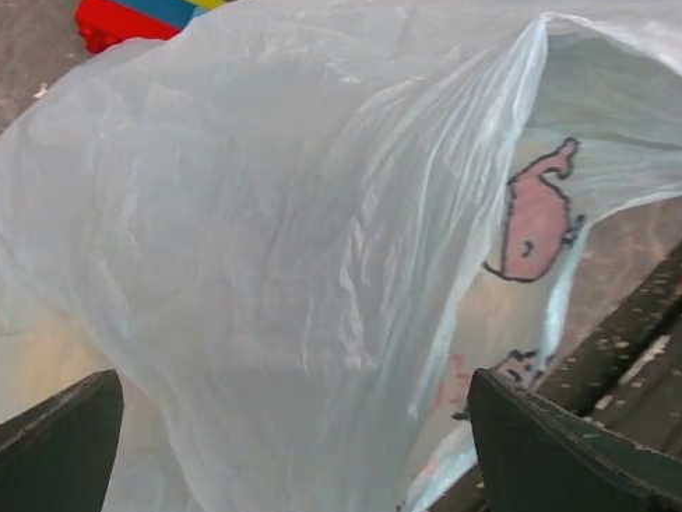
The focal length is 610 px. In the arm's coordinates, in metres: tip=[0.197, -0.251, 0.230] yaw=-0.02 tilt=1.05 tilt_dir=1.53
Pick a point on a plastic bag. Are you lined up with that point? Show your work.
Plastic bag: at (291, 197)
Spot straight below the gripper: (295, 386)
Gap right in the image ≈ -0.001 m
Gap up in the image ≈ 0.047 m
Image right, in the arm's axes = (cos(yaw), sin(yaw)) = (cos(-0.02), sin(-0.02)) = (1.000, -0.020)
Image up, in the arm's axes = (-sin(yaw), cos(yaw)) = (0.020, 1.000)
Move = gap right · image right + gap up · image up = -0.001 · (1.000, -0.020) + 0.047 · (0.020, 1.000) = (0.000, 0.047) m
New position = tip + move = (0.197, -0.251) + (0.000, 0.047) = (0.197, -0.204) m
Distance to move = √(0.000² + 0.047²) = 0.047 m
Lined up (within 0.02 m)? 0.047 ≥ 0.02, so no
